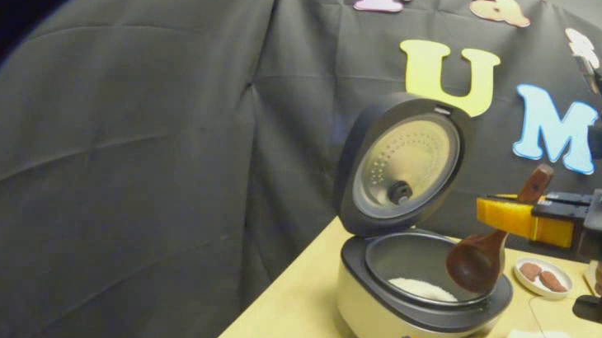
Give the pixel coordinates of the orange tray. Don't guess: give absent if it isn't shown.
absent
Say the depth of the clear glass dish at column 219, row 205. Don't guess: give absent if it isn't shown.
absent
